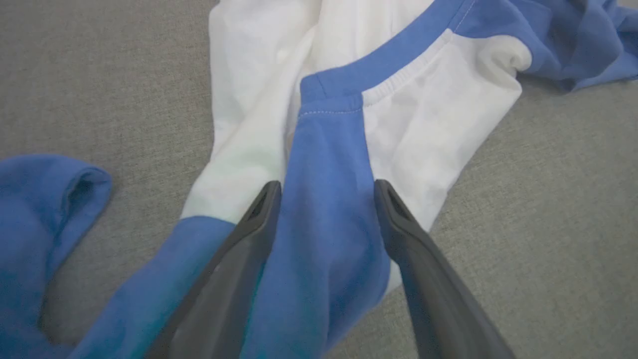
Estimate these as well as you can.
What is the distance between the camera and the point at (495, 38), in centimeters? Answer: 17.1
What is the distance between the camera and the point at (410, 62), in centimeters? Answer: 17.4
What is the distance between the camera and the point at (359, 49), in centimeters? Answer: 16.8
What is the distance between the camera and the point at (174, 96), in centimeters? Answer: 15.1
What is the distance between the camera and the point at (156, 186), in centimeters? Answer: 12.1
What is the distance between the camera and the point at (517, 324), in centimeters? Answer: 11.4
